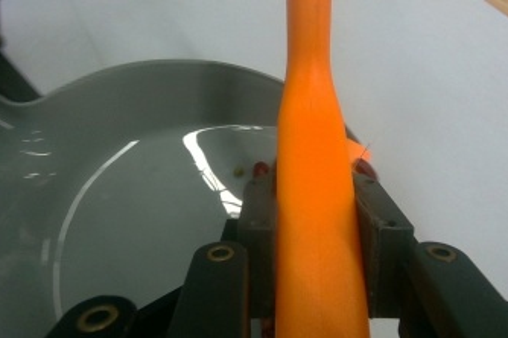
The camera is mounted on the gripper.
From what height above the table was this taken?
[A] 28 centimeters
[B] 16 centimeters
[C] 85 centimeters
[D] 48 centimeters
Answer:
B
